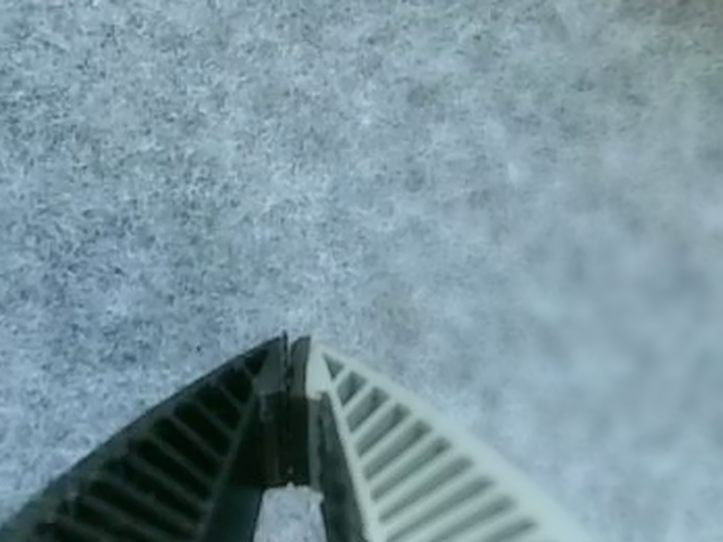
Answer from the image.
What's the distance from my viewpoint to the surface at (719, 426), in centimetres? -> Roughly 14.0 centimeters from the viewpoint.
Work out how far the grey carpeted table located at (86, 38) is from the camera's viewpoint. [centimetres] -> Maybe 14.5 centimeters.
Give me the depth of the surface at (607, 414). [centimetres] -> It's 14.1 centimeters away.
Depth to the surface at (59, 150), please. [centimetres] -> Depth: 14.4 centimeters.
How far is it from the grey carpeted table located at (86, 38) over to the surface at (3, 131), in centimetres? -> Estimated: 2.0 centimeters.
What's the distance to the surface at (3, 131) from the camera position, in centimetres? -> Close to 14.4 centimeters.
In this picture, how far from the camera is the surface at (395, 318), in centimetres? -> About 14.2 centimeters from the camera.
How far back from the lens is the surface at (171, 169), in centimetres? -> About 14.3 centimeters from the camera.
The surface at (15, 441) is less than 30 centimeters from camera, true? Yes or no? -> Yes.
